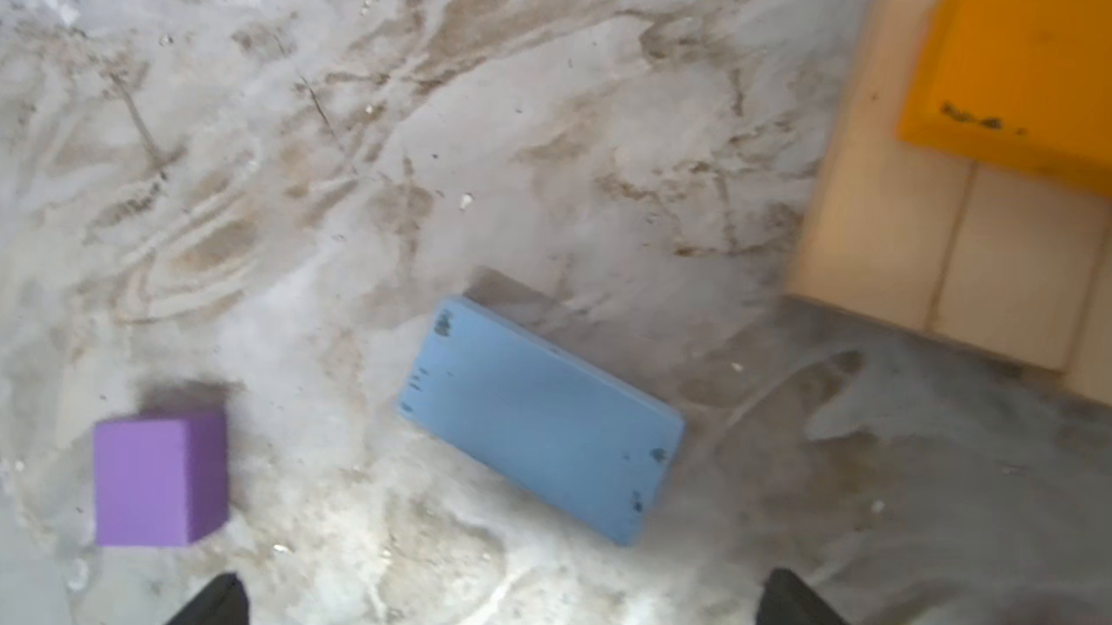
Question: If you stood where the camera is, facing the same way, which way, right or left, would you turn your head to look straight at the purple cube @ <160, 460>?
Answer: Left

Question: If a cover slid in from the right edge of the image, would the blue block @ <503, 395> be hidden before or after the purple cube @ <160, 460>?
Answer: Before

